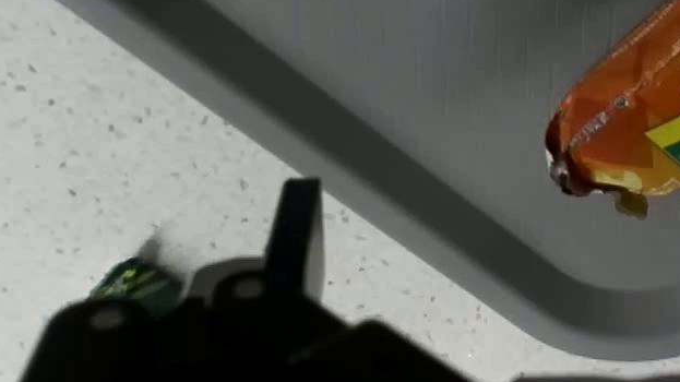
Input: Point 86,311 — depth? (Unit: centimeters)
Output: 11.1 centimeters.
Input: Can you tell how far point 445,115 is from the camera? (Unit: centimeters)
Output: 24.7 centimeters.
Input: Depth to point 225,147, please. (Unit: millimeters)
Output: 263 millimeters.
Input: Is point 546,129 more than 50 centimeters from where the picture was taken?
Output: No.
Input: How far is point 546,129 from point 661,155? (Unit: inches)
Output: 1.3 inches.
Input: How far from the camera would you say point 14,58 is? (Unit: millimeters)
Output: 249 millimeters.
